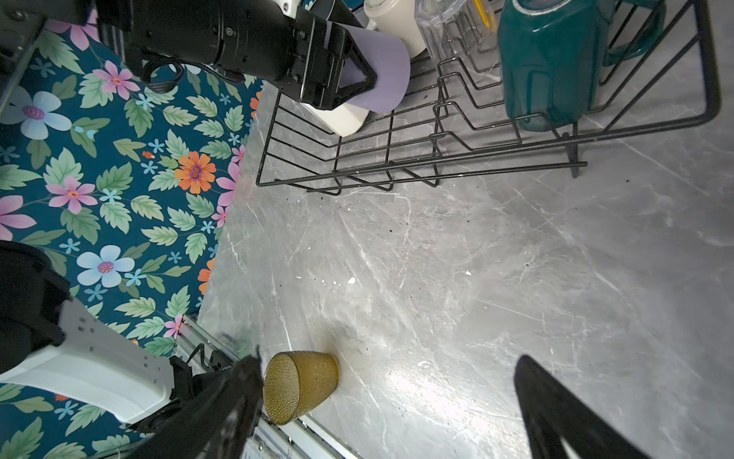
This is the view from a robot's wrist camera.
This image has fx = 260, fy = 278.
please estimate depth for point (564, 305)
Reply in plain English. Point (564, 305) lies at roughly 24.1 cm from the camera.
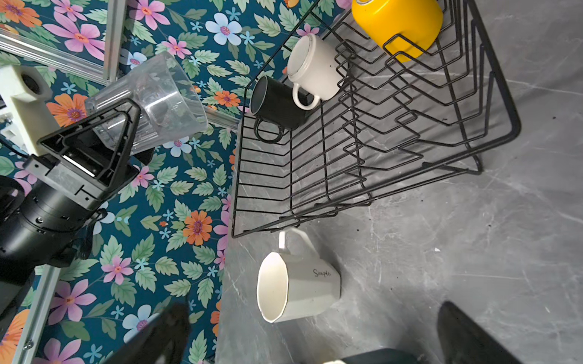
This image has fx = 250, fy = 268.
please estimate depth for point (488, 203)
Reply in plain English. Point (488, 203) lies at roughly 25.3 cm from the camera.
